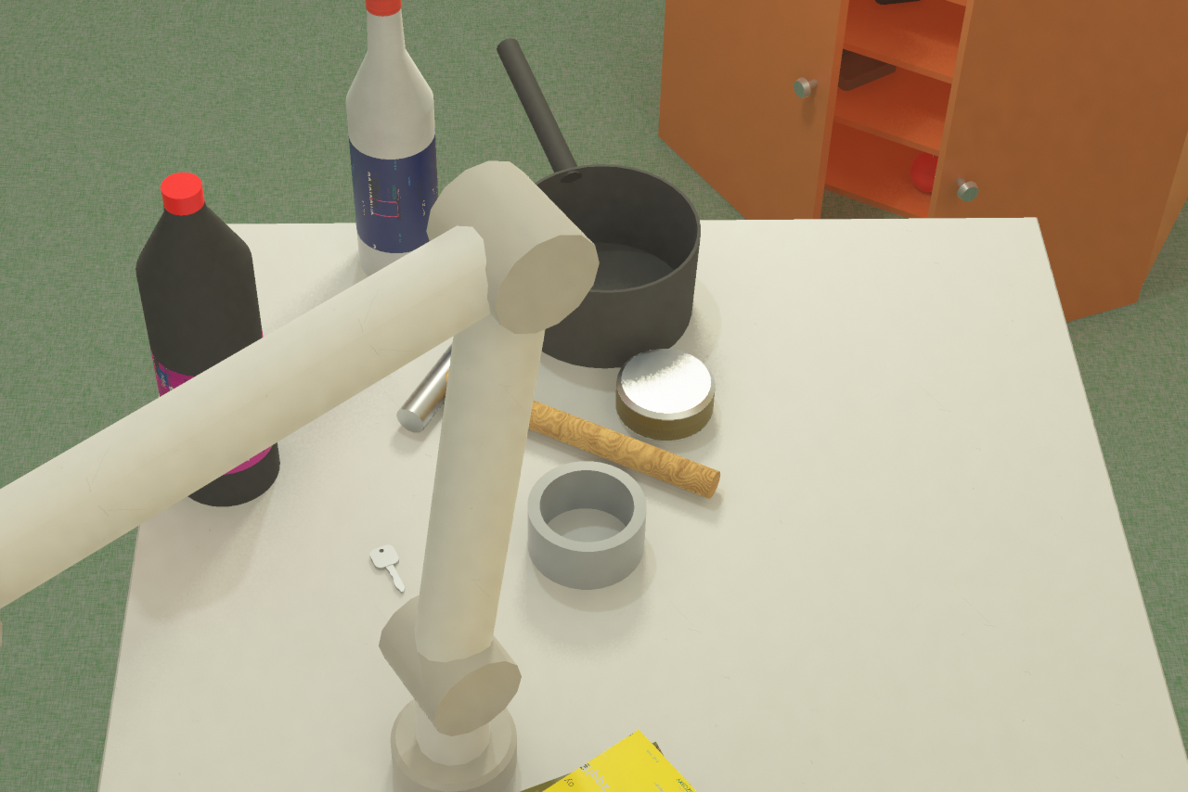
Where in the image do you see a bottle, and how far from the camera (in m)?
[390, 144], 1.763 m

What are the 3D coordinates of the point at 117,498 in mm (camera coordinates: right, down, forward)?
(-249, 53, 1067)

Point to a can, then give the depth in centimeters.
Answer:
[665,394], 174.6 centimeters

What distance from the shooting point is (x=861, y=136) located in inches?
125.34

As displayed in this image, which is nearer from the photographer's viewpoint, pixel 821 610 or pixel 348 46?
pixel 821 610

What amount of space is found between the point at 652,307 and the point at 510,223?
0.62 meters

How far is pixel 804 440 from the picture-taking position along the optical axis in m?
1.76

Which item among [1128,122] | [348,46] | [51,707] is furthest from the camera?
[348,46]

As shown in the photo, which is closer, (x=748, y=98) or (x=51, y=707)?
(x=51, y=707)

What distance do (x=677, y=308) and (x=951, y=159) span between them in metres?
0.89

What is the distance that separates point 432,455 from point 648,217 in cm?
32.2

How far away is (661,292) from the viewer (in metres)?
1.77

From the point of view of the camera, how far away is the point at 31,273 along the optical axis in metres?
2.95

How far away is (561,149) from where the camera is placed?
73.55 inches

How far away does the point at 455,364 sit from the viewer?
1.24 m

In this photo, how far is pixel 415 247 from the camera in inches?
73.03

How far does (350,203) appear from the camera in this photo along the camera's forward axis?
306.7 cm

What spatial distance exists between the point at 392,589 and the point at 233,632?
13.0cm

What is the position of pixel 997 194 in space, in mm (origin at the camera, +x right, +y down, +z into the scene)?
(525, -263, 2663)
